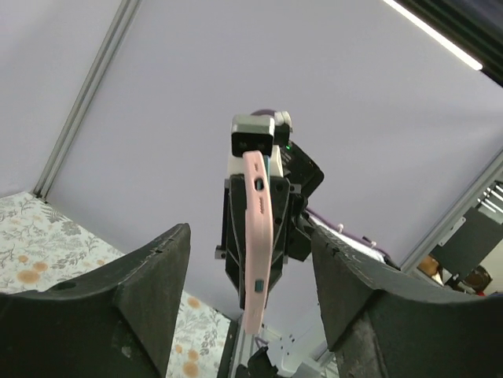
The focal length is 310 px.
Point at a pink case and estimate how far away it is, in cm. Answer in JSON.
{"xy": [259, 234], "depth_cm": 16.8}
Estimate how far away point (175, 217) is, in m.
0.924
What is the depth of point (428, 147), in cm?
81.0
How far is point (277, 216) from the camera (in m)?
0.296
